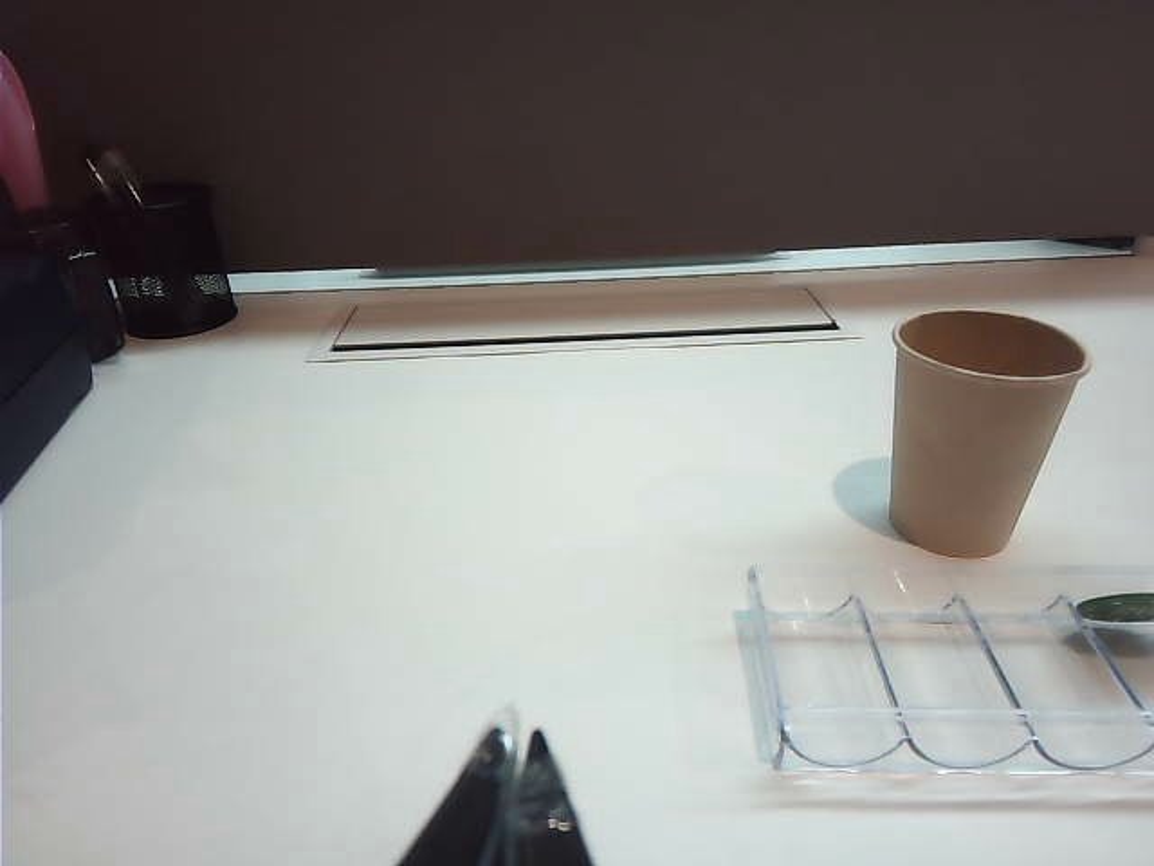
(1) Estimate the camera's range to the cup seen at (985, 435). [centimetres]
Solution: about 33.5 centimetres
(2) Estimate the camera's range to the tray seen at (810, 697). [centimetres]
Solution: about 29.6 centimetres
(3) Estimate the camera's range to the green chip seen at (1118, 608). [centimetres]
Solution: about 31.3 centimetres
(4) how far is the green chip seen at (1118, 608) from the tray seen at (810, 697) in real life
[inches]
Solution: about 5.0 inches
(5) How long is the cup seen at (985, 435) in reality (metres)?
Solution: about 0.110 metres
